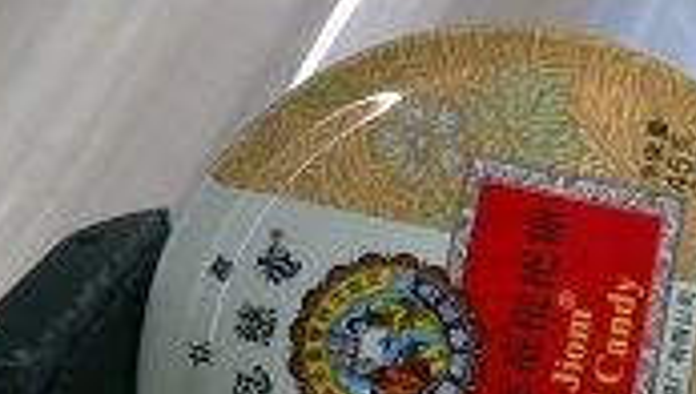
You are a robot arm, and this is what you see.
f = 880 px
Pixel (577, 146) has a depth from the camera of 0.076 m.
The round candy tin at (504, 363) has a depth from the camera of 0.076 m.
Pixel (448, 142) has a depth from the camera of 0.078 m.
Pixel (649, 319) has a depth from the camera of 0.075 m.
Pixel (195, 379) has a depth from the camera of 0.080 m.
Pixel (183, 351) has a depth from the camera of 0.080 m.
